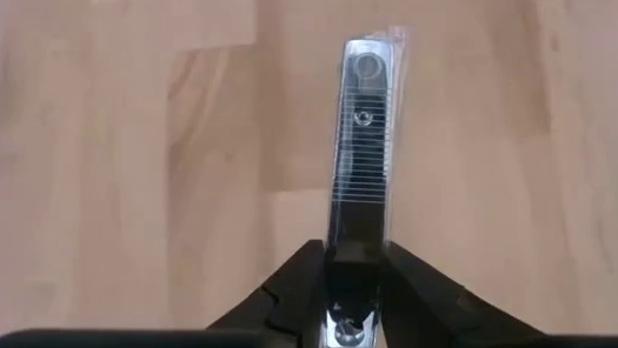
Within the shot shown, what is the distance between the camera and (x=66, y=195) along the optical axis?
7.45 inches

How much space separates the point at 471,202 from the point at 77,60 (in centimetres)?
21.2

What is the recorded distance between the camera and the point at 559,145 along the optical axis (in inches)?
6.91

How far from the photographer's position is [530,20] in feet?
0.625

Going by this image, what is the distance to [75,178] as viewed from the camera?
0.626ft

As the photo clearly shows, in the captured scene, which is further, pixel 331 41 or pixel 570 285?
pixel 331 41

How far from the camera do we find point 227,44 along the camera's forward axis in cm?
20.1

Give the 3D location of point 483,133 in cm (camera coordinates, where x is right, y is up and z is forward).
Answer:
(8.3, 1.9, 18.0)

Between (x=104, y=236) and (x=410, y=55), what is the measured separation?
17.3 cm

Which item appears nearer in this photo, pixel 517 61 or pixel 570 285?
pixel 570 285

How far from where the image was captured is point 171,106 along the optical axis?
19.5 cm

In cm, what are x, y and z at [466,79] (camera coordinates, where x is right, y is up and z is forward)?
(7.7, 4.6, 18.6)

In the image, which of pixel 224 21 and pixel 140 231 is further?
pixel 224 21

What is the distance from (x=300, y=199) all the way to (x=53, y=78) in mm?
145

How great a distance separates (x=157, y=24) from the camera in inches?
8.13

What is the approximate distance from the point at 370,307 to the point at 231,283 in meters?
0.096

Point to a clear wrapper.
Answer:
(361,151)

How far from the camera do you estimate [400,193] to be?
176 mm
